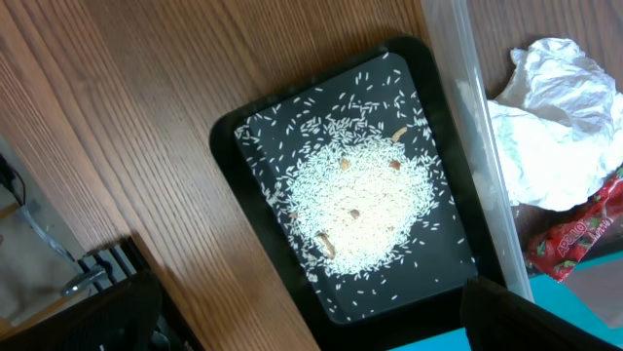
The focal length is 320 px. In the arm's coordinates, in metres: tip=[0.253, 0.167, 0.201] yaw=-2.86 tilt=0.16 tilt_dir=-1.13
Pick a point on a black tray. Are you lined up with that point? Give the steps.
Black tray: pixel (442, 256)
Spot straight below the gripper: (317, 147)
Offset right in the picture ~ 0.129 m
Offset up in the picture ~ -0.111 m
Picture right, in the arm's axes = (cos(yaw), sin(yaw)) = (cos(-2.86), sin(-2.86)) = (-0.961, -0.278)
Picture up, in the arm's axes = (-sin(yaw), cos(yaw)) = (0.278, -0.961)
Move = offset right * picture right + offset up * picture up = 0.129 * (-0.961, -0.278) + (-0.111) * (0.278, -0.961) = (-0.155, 0.071) m
Goal = tip + move = (0.253, 0.167) + (-0.155, 0.071) = (0.098, 0.238) m
Length of the move = sqrt((-0.155)**2 + 0.071**2) = 0.170 m
Lined up (within 0.02 m)? 0.170 >= 0.02, so no
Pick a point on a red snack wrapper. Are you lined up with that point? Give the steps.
Red snack wrapper: pixel (559, 247)
Spot straight below the gripper: (317, 147)
Offset right in the picture ~ 0.210 m
Offset up in the picture ~ -0.075 m
Picture right, in the arm's axes = (cos(yaw), sin(yaw)) = (cos(-2.86), sin(-2.86)) = (-0.961, -0.278)
Picture up, in the arm's axes = (-sin(yaw), cos(yaw)) = (0.278, -0.961)
Move = offset right * picture right + offset up * picture up = 0.210 * (-0.961, -0.278) + (-0.075) * (0.278, -0.961) = (-0.223, 0.014) m
Goal = tip + move = (0.253, 0.167) + (-0.223, 0.014) = (0.030, 0.181) m
Length of the move = sqrt((-0.223)**2 + 0.014**2) = 0.223 m
Lined up (within 0.02 m)? 0.223 >= 0.02, so no
